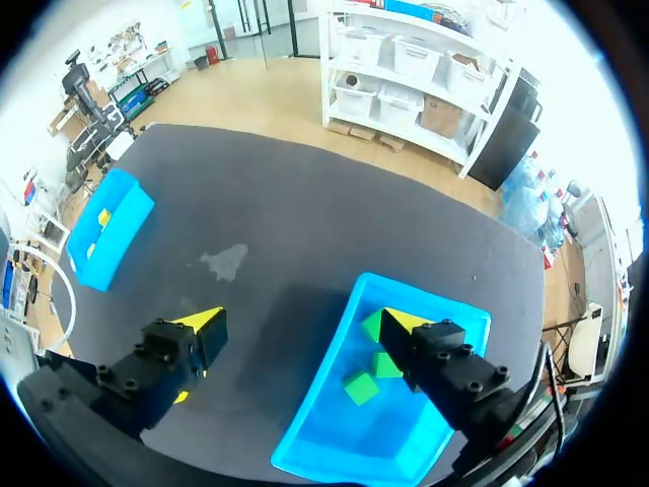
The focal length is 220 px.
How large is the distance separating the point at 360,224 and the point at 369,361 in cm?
18.6

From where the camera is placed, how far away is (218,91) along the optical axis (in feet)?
6.459

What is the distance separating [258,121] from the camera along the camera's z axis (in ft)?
5.169

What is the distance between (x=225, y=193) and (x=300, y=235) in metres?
0.157

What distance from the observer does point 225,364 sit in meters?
0.224

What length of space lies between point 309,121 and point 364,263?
1.571 m

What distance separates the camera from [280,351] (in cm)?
23.2

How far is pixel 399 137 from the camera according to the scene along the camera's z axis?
51.23 inches

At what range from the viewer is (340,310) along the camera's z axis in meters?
0.251

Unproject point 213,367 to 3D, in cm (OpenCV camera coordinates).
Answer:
(-12.9, 17.2, 22.2)

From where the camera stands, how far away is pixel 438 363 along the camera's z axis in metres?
0.056

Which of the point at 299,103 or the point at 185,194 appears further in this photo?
the point at 299,103

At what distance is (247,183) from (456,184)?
140.0cm

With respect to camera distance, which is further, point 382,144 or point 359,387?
point 382,144

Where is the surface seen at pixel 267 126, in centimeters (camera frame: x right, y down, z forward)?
(-35.5, -88.5, 153.1)

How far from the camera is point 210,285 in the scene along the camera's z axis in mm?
273

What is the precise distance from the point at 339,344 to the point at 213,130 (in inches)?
20.18

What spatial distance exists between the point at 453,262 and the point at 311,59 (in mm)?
3256

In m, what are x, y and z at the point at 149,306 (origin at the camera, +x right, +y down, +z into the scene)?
(-0.260, 0.112, 0.258)

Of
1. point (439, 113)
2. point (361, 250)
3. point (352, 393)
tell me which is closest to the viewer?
point (352, 393)

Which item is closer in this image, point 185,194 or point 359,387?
point 359,387

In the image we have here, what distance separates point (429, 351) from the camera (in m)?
0.062

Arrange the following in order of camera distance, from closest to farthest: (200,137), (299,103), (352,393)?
1. (352,393)
2. (200,137)
3. (299,103)
